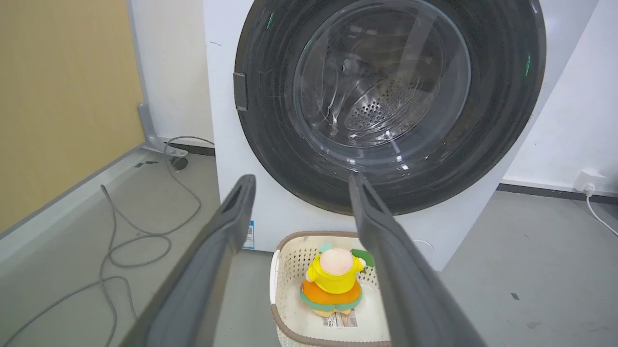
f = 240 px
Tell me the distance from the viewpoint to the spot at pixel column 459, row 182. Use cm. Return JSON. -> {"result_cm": 45.8}
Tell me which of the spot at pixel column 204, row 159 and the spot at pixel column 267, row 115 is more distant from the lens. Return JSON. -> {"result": "spot at pixel column 204, row 159"}
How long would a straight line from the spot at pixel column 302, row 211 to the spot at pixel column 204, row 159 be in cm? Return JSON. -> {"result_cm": 73.1}
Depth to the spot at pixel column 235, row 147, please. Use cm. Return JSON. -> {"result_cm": 49.5}
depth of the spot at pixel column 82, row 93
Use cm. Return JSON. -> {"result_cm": 72.8}
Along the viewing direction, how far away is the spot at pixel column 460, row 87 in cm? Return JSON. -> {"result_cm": 41.7}
